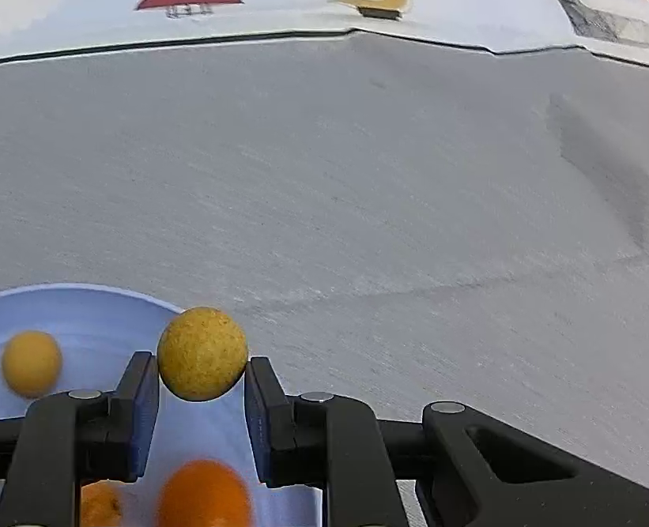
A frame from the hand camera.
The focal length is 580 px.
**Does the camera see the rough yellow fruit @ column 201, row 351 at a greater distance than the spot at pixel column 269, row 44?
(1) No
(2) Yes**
1

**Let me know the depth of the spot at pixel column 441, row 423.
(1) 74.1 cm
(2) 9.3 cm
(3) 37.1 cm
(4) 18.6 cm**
2

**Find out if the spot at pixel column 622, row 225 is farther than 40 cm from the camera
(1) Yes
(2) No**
2

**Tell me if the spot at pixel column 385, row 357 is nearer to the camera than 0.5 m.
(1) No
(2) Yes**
2

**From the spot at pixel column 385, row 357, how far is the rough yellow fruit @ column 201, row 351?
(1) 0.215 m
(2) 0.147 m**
2

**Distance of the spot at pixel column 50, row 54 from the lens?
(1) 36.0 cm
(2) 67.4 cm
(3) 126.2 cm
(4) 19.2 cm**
1

